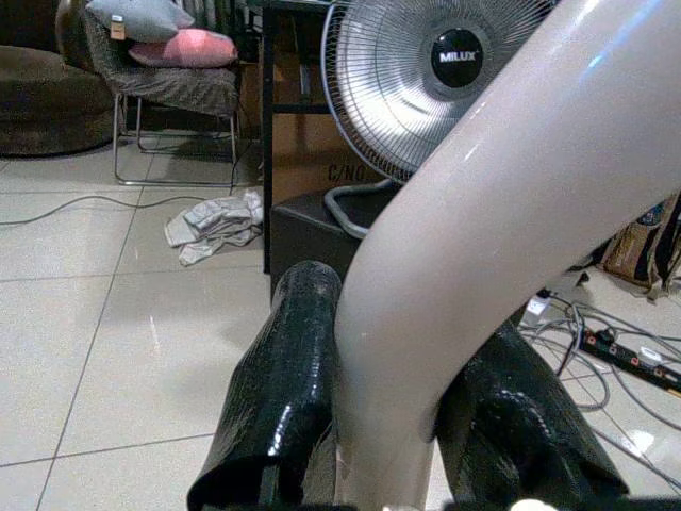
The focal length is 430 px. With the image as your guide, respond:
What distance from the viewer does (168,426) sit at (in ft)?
2.530

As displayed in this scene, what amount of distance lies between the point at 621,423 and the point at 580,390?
90 mm

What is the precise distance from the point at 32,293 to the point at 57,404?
349mm

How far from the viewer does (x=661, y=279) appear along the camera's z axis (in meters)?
1.198

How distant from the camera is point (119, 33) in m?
1.249

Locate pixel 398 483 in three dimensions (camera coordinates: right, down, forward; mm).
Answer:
(11, 45, 82)

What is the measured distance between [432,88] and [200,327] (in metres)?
0.696

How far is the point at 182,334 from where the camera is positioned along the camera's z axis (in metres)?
0.942

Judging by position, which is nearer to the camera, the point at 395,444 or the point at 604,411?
the point at 395,444

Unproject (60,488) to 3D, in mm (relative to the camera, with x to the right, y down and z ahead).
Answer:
(-445, 378, 672)

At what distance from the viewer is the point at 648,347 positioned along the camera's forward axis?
103.2cm

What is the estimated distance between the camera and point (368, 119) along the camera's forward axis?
722 millimetres

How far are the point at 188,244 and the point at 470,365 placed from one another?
1.233 m

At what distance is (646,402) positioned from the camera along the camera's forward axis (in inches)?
35.35

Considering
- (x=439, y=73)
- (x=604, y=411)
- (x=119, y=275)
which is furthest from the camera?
(x=119, y=275)

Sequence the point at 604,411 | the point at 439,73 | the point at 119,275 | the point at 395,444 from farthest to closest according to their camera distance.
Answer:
the point at 119,275
the point at 604,411
the point at 439,73
the point at 395,444

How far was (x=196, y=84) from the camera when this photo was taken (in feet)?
4.474

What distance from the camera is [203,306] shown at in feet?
3.352

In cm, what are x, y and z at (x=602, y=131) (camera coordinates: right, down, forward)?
(4.1, -1.8, 6.7)

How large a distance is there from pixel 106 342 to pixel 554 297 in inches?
42.83

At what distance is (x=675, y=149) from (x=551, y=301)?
1.201m

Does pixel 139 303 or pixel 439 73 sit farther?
pixel 139 303

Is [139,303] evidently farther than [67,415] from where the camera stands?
Yes
